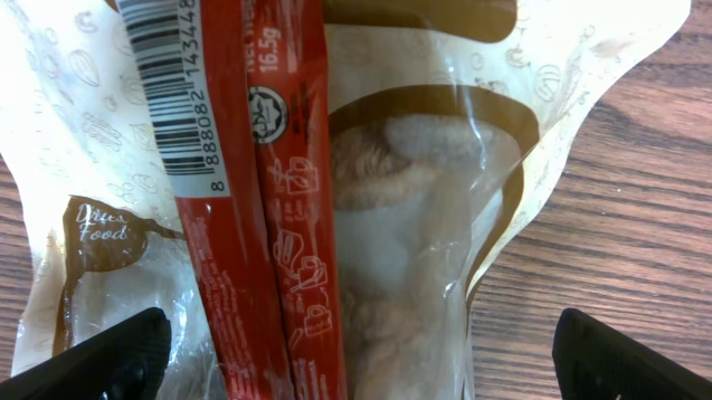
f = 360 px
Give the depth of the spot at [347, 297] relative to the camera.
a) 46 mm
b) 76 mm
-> b)
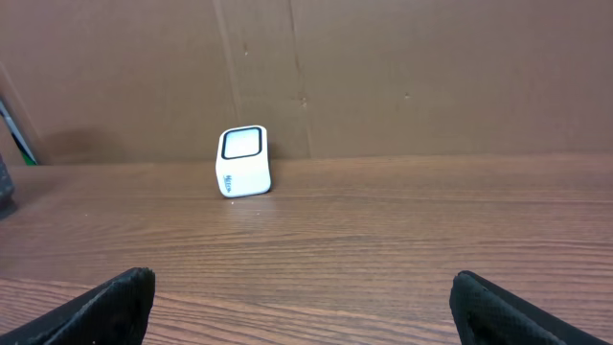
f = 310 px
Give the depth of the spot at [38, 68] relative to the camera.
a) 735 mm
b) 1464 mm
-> a)
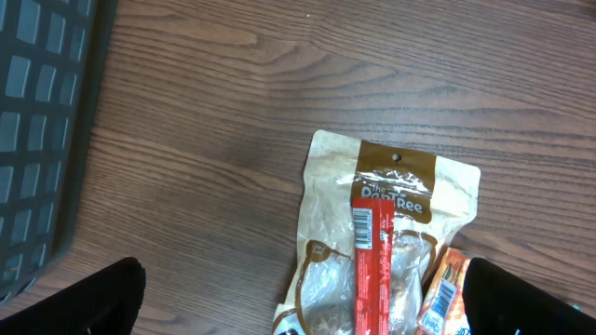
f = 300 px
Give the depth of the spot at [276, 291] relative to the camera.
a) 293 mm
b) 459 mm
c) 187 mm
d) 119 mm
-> a)
